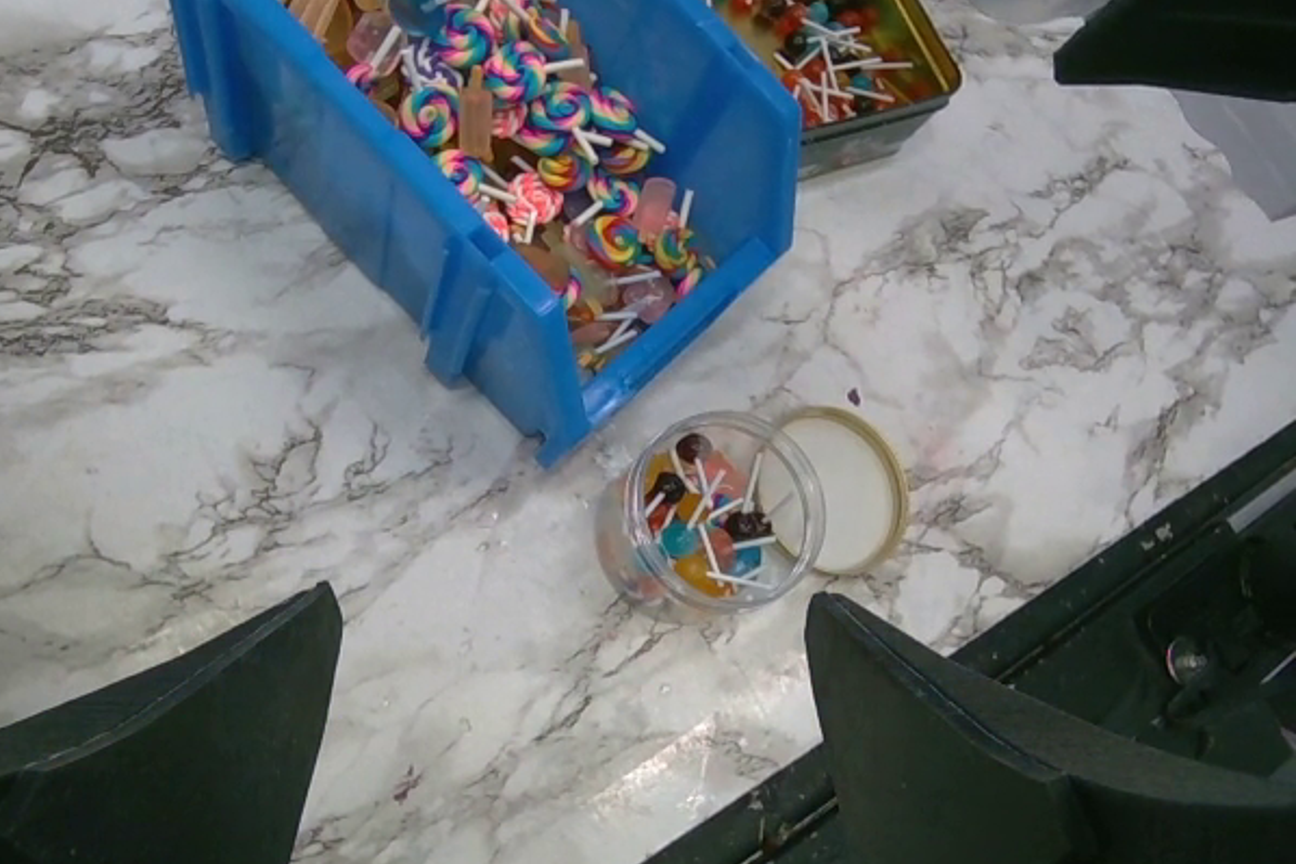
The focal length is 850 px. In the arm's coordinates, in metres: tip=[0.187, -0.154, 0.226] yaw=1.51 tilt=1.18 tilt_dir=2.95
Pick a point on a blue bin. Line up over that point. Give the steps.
Blue bin: pixel (282, 105)
Going straight down, the gripper lands at: (433, 692)
Offset right in the picture: about -0.075 m
Offset up in the picture: about 0.207 m
Picture right, in the arm's axes = (cos(yaw), sin(yaw)) = (cos(1.51), sin(1.51)) = (0.061, 0.998)
Picture up, in the arm's axes = (-sin(yaw), cos(yaw)) = (-0.998, 0.061)
Move = offset right * picture right + offset up * picture up = -0.075 * (0.061, 0.998) + 0.207 * (-0.998, 0.061) = (-0.211, -0.062) m
Goal = tip + move = (0.187, -0.154) + (-0.211, -0.062) = (-0.024, -0.216) m
Length of the move = sqrt((-0.211)^2 + (-0.062)^2) = 0.220 m
Lined up to begin with (within 0.02 m)? 0.220 >= 0.02, so no
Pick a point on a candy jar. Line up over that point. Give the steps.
Candy jar: pixel (685, 546)
Going straight down, the gripper lands at: (433, 692)
Offset right in the picture: about 0.096 m
Offset up in the picture: about 0.059 m
Picture right, in the arm's axes = (cos(yaw), sin(yaw)) = (cos(1.51), sin(1.51)) = (0.061, 0.998)
Picture up, in the arm's axes = (-sin(yaw), cos(yaw)) = (-0.998, 0.061)
Move = offset right * picture right + offset up * picture up = 0.096 * (0.061, 0.998) + 0.059 * (-0.998, 0.061) = (-0.053, 0.099) m
Goal = tip + move = (0.187, -0.154) + (-0.053, 0.099) = (0.134, -0.055) m
Length of the move = sqrt((-0.053)^2 + 0.099^2) = 0.112 m
Lined up to begin with (within 0.02 m)? 0.112 >= 0.02, so no
